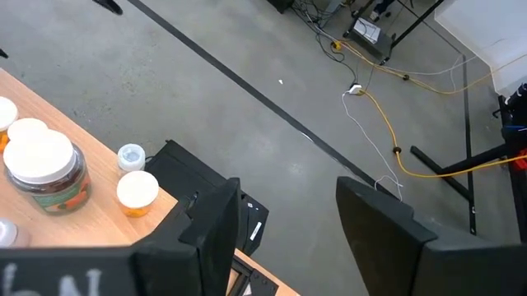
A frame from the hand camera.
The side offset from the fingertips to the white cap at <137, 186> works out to 159mm to the left.
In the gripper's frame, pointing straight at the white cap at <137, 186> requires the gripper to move down.
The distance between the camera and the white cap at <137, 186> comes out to 312mm.
